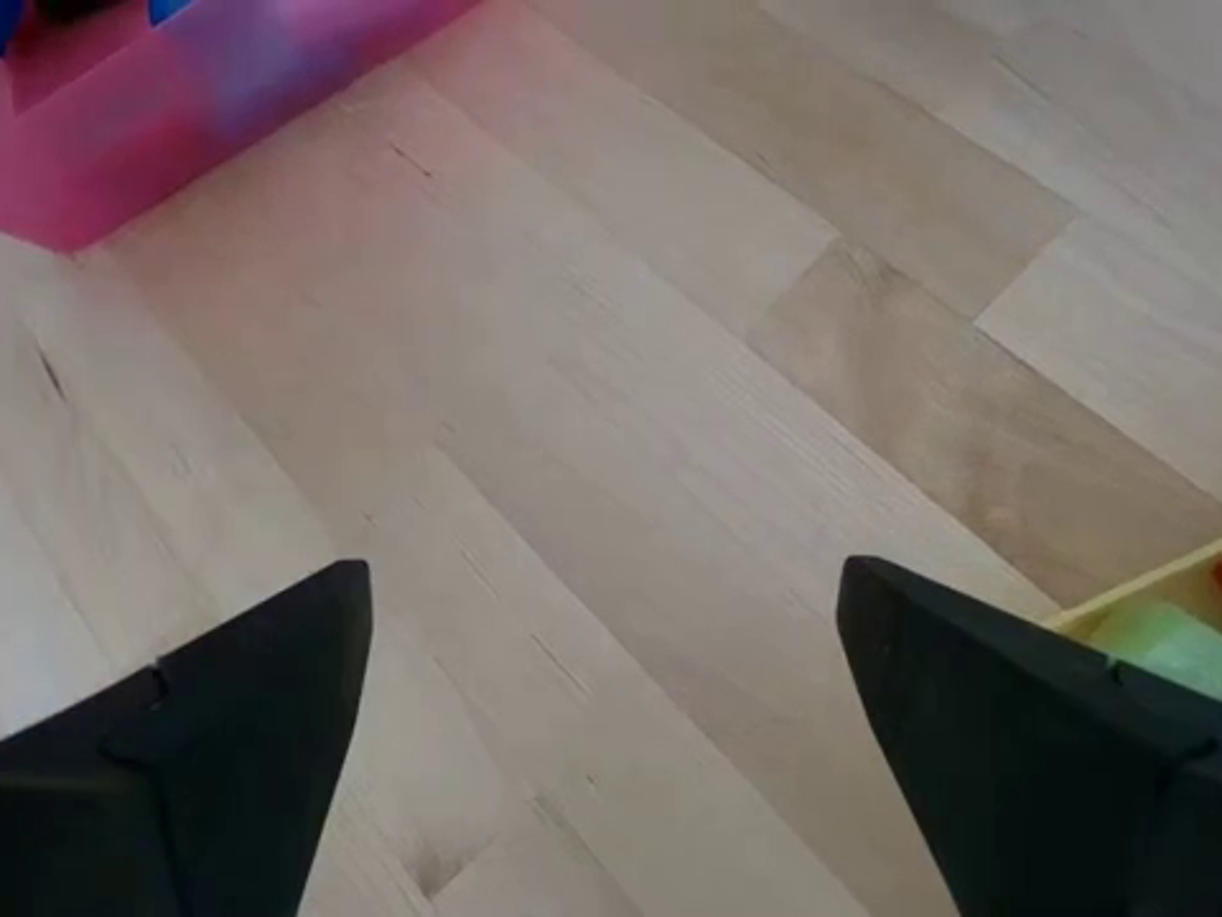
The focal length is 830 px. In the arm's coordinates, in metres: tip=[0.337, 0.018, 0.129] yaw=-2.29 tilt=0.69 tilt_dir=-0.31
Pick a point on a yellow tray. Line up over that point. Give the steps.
Yellow tray: at (1179, 584)
Going straight down, the gripper lands at: (729, 650)
Offset right in the image: about 0.114 m
Offset up in the image: about 0.015 m
Image right, in the arm's axes = (cos(yaw), sin(yaw)) = (cos(-2.29), sin(-2.29)) = (-0.659, -0.752)
Image up, in the arm's axes = (-sin(yaw), cos(yaw)) = (0.752, -0.659)
Move = offset right * image right + offset up * image up = 0.114 * (-0.659, -0.752) + 0.015 * (0.752, -0.659) = (-0.064, -0.096) m
New position = tip + move = (0.337, 0.018) + (-0.064, -0.096) = (0.273, -0.078) m
Distance to move = sqrt((-0.064)^2 + (-0.096)^2) = 0.115 m
Already lined up (within 0.02 m)? 0.115 >= 0.02, so no
